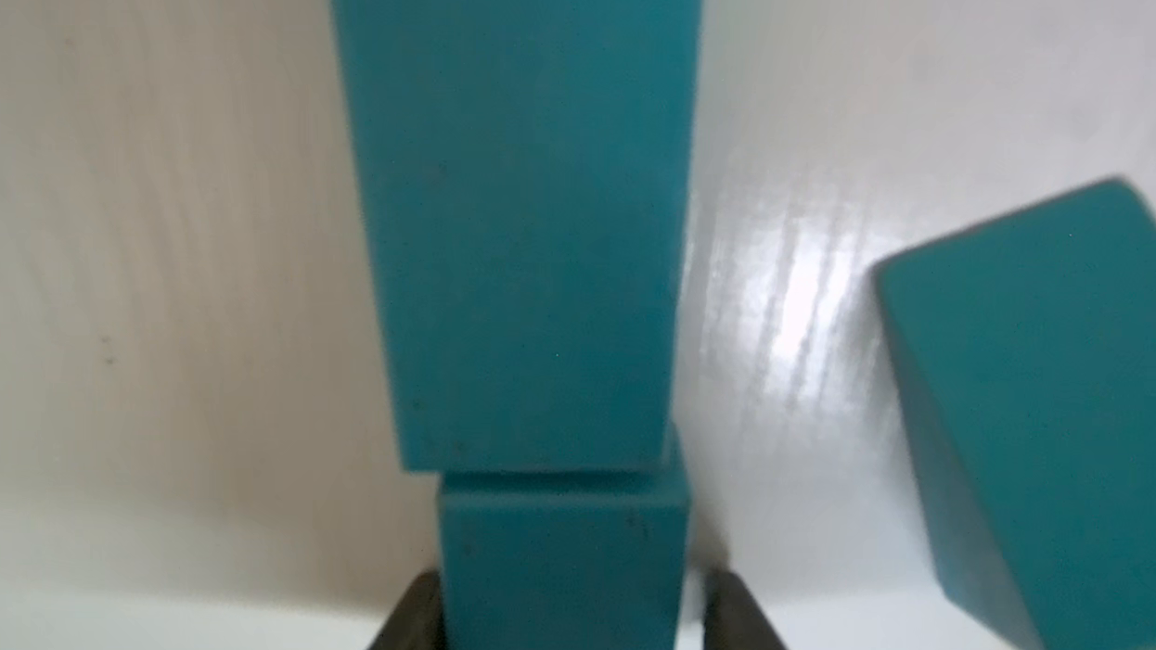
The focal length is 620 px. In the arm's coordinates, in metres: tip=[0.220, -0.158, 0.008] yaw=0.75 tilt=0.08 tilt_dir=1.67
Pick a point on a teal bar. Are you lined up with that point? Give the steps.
Teal bar: at (558, 614)
Where the gripper would land: (579, 604)
Gap right in the picture ~ -0.003 m
Gap up in the picture ~ 0.015 m
Picture right, in the arm's axes = (cos(yaw), sin(yaw)) = (cos(0.75), sin(0.75)) = (0.732, 0.682)
Picture up, in the arm's axes = (-sin(yaw), cos(yaw)) = (-0.682, 0.732)
Move = gap right * picture right + gap up * picture up = -0.003 * (0.732, 0.682) + 0.015 * (-0.682, 0.732) = (-0.012, 0.009) m
Target = tip + move = (0.220, -0.158) + (-0.012, 0.009) = (0.208, -0.149) m
Length of the move = sqrt((-0.012)**2 + 0.009**2) = 0.015 m
Lined up (within 0.02 m)? 0.015 < 0.02, so yes
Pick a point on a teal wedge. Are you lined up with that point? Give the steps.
Teal wedge: at (1115, 430)
Where the gripper would land: (579, 604)
Gap right in the picture ~ 0.056 m
Gap up in the picture ~ 0.042 m
Picture right, in the arm's axes = (cos(yaw), sin(yaw)) = (cos(0.75), sin(0.75)) = (0.732, 0.682)
Picture up, in the arm's axes = (-sin(yaw), cos(yaw)) = (-0.682, 0.732)
Move = gap right * picture right + gap up * picture up = 0.056 * (0.732, 0.682) + 0.042 * (-0.682, 0.732) = (0.012, 0.069) m
Target = tip + move = (0.220, -0.158) + (0.012, 0.069) = (0.232, -0.089) m
Length of the move = sqrt(0.012**2 + 0.069**2) = 0.070 m
Lined up (within 0.02 m)? 0.070 >= 0.02, so no
